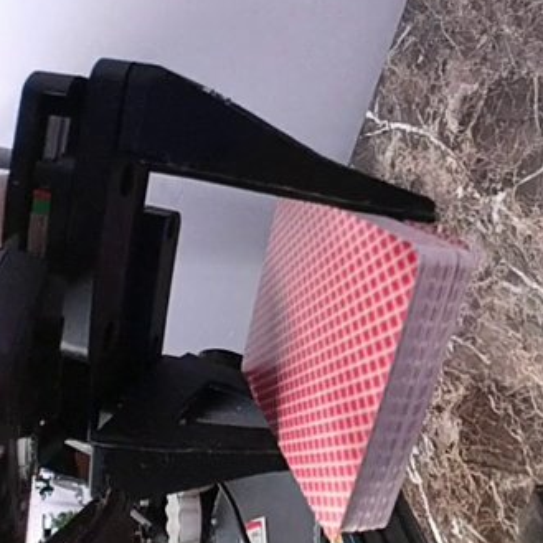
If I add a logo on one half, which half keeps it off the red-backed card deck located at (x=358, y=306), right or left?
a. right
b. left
b.
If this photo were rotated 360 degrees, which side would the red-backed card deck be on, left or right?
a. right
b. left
a.
